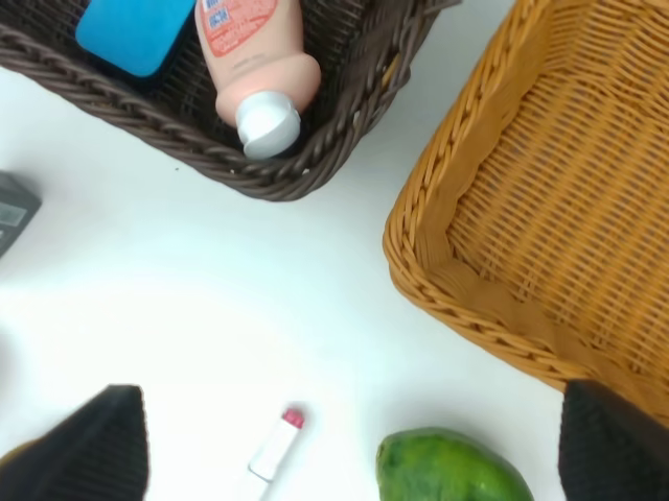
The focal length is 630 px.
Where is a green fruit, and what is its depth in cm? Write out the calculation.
Position in the image: (452, 471)
Opposite edges: (376, 463), (509, 463)
Size in pixels = 509 - 376 = 133 px
Real size: about 6.6 cm
Depth = focal length * real size / size in pixels = 630 * 6.6 / 133 = 31.3 cm
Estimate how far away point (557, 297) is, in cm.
34.9
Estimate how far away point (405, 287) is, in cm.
29.5
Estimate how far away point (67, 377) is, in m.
0.356
